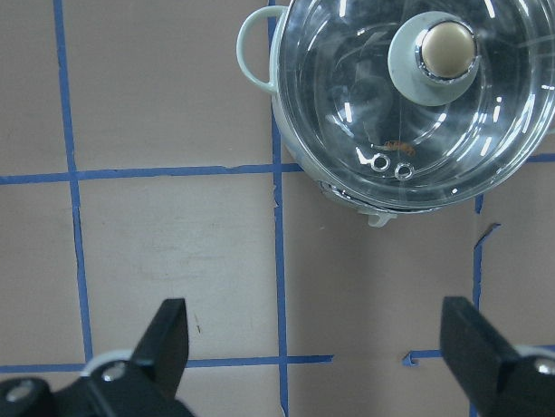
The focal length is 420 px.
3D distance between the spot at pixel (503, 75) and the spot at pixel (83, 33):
43.6 cm
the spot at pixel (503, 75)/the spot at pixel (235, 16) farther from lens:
The spot at pixel (235, 16)
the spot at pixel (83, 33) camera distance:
47.1 cm
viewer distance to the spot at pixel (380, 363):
51.8 cm
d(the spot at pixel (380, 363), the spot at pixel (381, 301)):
7.8 cm
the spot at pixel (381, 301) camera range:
50.9 cm
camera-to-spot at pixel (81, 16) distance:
46.9 cm
